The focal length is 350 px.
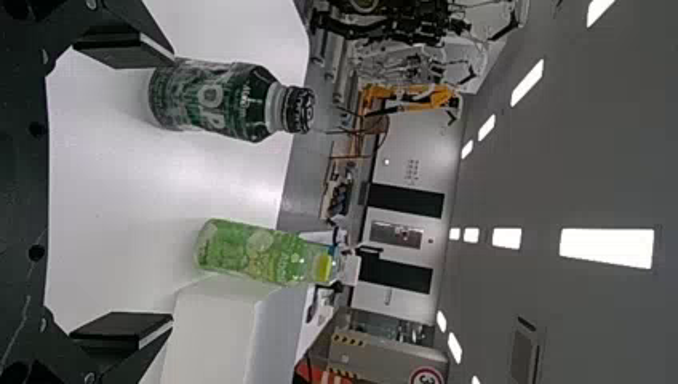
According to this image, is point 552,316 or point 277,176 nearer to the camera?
point 277,176

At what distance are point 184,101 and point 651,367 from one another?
3.10 meters

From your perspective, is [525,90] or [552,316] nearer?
[552,316]

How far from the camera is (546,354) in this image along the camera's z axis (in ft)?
11.40

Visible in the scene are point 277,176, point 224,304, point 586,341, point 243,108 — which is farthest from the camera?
point 586,341

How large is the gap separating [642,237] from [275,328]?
2.99 m

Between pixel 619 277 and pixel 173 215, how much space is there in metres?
3.28

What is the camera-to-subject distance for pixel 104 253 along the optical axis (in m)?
0.27

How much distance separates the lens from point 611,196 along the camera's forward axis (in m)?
2.88

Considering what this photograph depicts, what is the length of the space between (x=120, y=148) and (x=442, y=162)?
9.21 metres

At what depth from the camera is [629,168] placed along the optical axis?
272.0 cm

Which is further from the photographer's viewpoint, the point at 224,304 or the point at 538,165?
the point at 538,165

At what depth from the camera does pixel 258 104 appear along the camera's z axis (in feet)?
0.87

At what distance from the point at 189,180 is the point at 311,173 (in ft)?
13.12

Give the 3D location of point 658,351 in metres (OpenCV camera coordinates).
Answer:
(2.005, 1.011, 2.166)

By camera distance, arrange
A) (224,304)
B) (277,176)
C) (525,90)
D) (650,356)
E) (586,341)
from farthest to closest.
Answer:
1. (525,90)
2. (586,341)
3. (650,356)
4. (277,176)
5. (224,304)

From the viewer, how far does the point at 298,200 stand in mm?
4116

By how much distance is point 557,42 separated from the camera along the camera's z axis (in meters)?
4.68

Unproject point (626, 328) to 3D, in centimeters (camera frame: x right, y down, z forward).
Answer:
(205.3, 99.1, 245.6)

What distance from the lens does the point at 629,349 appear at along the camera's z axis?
240.3 cm

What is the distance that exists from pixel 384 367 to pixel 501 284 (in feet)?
13.51

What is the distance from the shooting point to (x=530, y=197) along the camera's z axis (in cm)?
462.6

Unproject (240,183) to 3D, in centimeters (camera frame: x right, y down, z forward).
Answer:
(-14.0, -1.1, 49.2)
